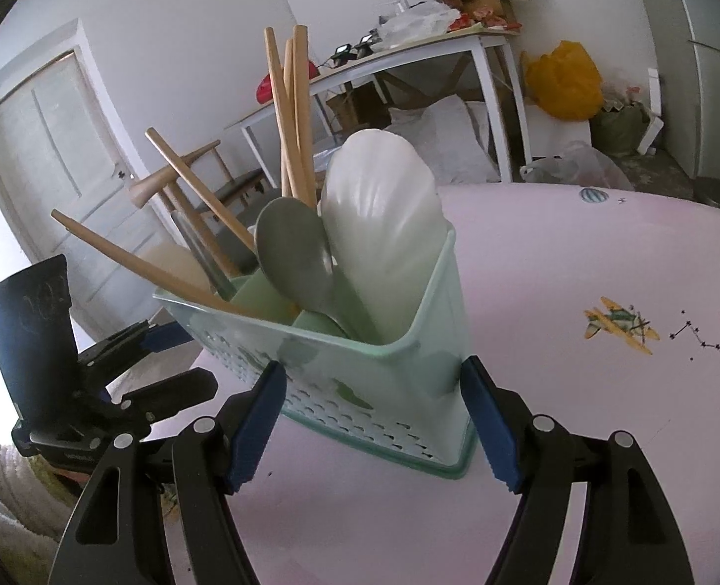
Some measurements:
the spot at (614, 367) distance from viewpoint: 155 millimetres
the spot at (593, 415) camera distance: 142 millimetres
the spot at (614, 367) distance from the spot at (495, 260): 159 millimetres
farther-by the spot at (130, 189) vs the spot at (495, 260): 268 millimetres
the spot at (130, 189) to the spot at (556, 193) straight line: 847 millimetres
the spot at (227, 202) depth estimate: 1393 millimetres
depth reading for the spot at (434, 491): 156 millimetres
